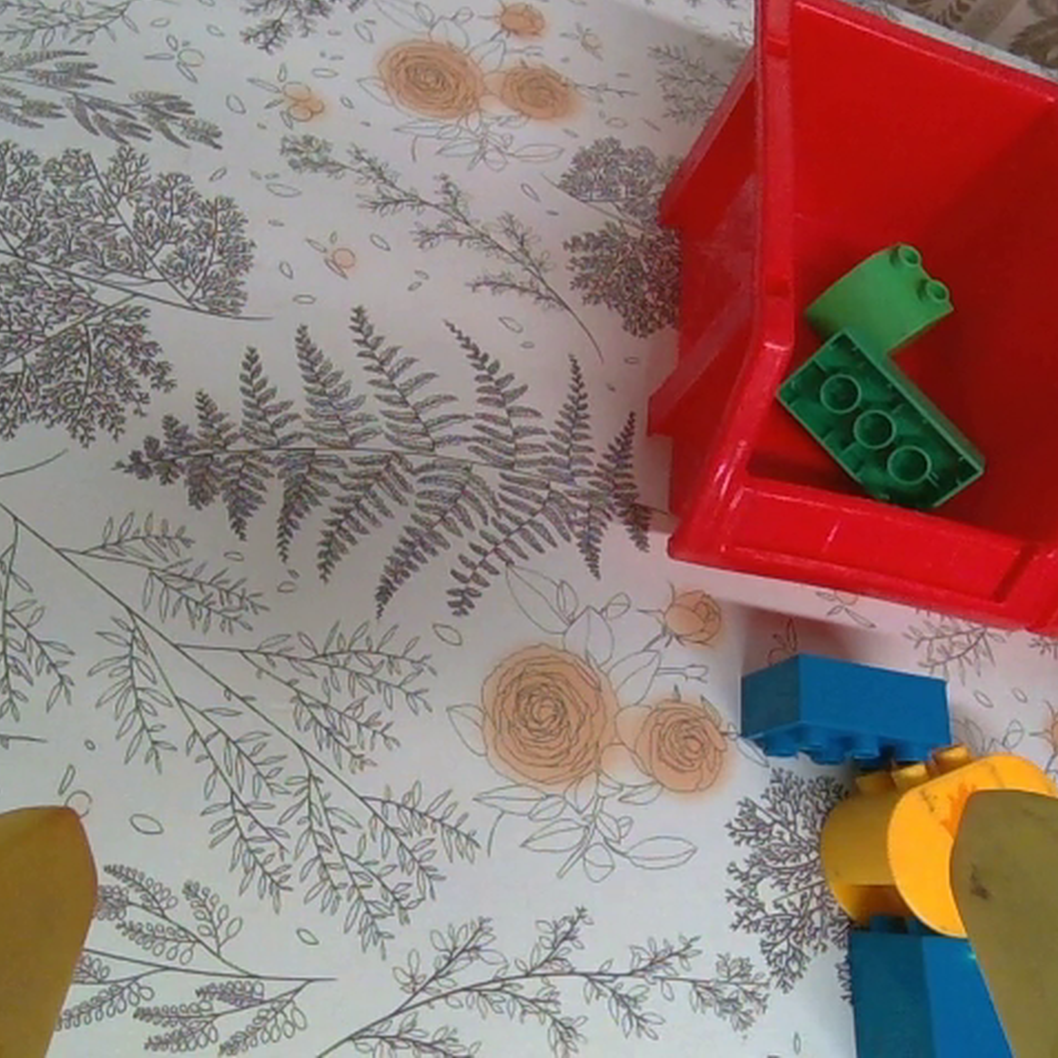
The real width of the blue lego at column 823, row 708 is roughly 3cm.
End to end, the blue lego at column 823, row 708 spans about 6cm.
The real-world distance between the blue lego at column 823, row 708 and the bright red three-part plastic tray at column 863, row 136 is approximately 20cm.
